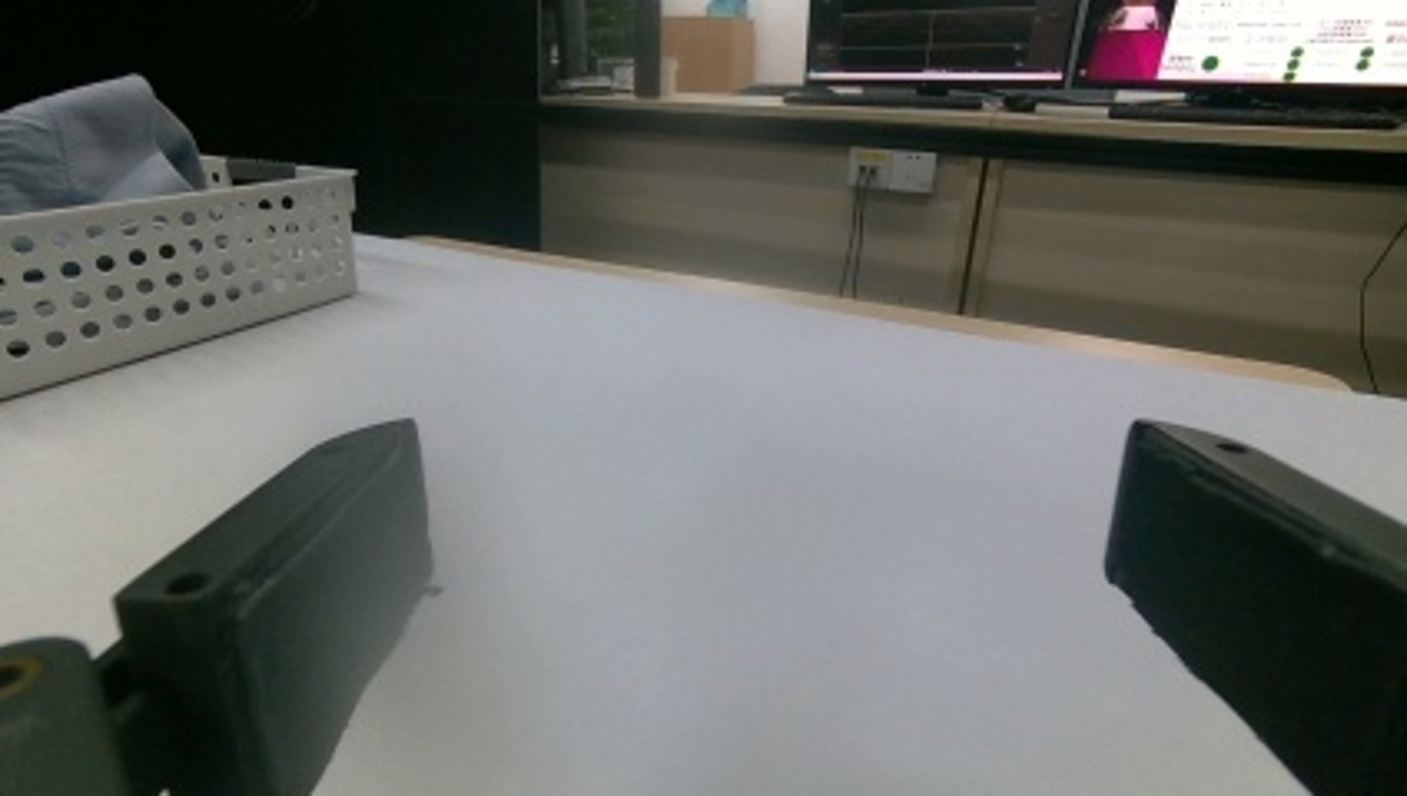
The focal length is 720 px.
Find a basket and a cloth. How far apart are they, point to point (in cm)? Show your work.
Basket: at (167, 263), depth ≈ 38.6 cm
Cloth: at (84, 147), depth ≈ 40.3 cm
Offset across the image ≈ 9.0 cm
Depth offset = 40.3 - 38.6 = 1.7 cm
Distance = sqrt(offset across the image^2 + depth offset^2) = sqrt(9.0^2 + 1.7^2) = 9.2 cm
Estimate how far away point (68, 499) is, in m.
0.27
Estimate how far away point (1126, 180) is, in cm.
130.3
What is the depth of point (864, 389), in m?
0.37
